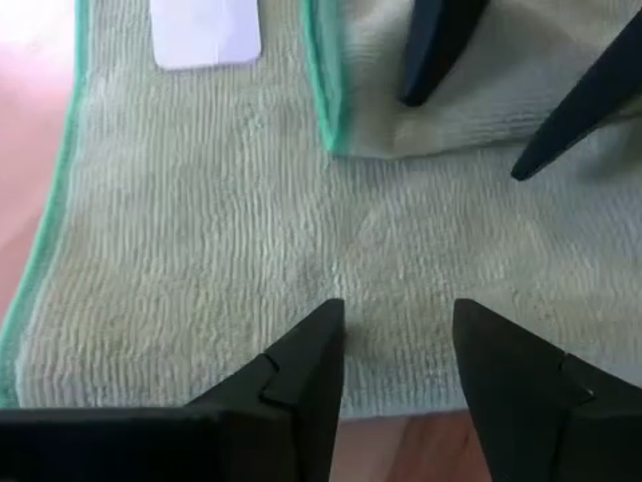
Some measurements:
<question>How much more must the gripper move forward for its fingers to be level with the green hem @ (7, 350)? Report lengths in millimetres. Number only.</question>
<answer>6</answer>
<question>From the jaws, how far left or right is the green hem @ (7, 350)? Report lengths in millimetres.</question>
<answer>left by 111</answer>
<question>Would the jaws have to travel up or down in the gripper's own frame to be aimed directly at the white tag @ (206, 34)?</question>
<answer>up</answer>
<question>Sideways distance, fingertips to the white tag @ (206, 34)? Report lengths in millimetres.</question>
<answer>left by 67</answer>
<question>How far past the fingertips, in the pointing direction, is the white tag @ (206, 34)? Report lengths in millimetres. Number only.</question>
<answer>72</answer>
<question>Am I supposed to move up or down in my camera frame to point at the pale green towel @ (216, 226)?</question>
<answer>up</answer>
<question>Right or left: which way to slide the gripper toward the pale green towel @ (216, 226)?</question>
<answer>left</answer>
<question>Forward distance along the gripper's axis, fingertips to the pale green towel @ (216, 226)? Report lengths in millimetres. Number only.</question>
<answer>31</answer>
